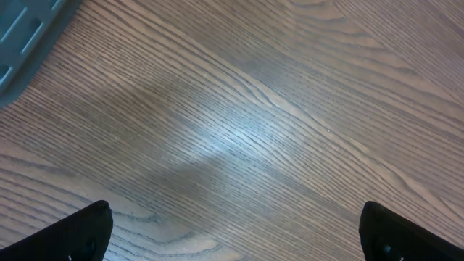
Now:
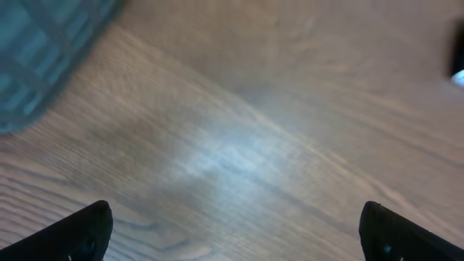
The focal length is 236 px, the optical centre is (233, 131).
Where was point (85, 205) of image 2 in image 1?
[76, 195]
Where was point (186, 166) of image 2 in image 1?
[189, 152]
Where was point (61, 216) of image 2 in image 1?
[50, 207]
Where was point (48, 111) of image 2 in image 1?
[27, 87]
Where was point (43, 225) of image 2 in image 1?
[32, 217]
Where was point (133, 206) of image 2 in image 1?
[130, 196]
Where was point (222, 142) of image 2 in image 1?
[230, 126]
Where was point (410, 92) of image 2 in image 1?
[444, 72]
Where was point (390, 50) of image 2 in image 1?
[426, 21]
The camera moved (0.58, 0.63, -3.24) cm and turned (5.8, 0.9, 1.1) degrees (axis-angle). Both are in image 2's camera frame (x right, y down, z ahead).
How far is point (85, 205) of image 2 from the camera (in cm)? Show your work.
Same point in image 1: (76, 195)
Lens distortion: small
Without the rotation = (76, 195) rotated by (-5.8, -0.9, -1.1) degrees = (67, 226)
Disparity in y = 226 - 205 = 21 px
Pixels from centre = 226 - 131 = 95 px
Depth = (focal length · move down - pixels from centre · move ahead) / disparity = (236 · 0.63 - 95 · (-3.24)) / 21 = (148.68 - (-307.8)) / 21 = 456.48 / 21 = 21.7 cm
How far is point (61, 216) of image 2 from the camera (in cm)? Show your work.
Same point in image 1: (50, 207)
Lens distortion: small
Without the rotation = (50, 207) rotated by (-5.8, -0.9, -1.1) degrees = (38, 239)
Disparity in x = 38 - 61 = -23 px
Pixels from centre = 38 - 233 = -195 px
Depth = (focal length · move right - pixels from centre · move ahead) / disparity = (236 · 0.58 - (-195) · (-3.24)) / (-23) = (136.88 - 631.8) / (-23) = -494.92 / (-23) = 21.5 cm
